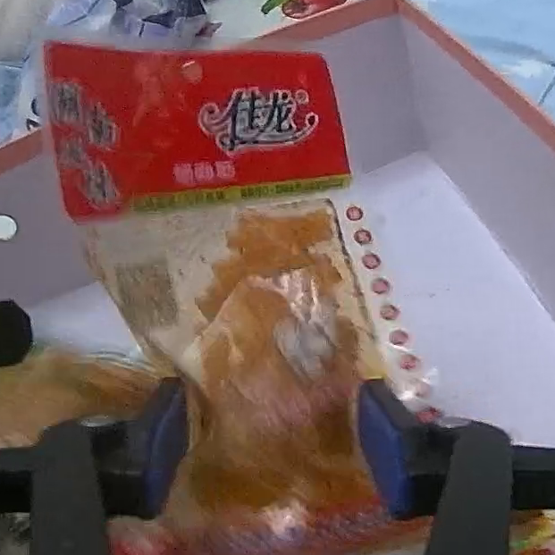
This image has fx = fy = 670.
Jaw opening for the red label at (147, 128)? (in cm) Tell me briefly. To fit around the red label at (147, 128), the fingers should spread 3.8 centimetres.
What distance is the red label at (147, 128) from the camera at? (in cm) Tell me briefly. The red label at (147, 128) lies at roughly 15.7 centimetres from the camera.
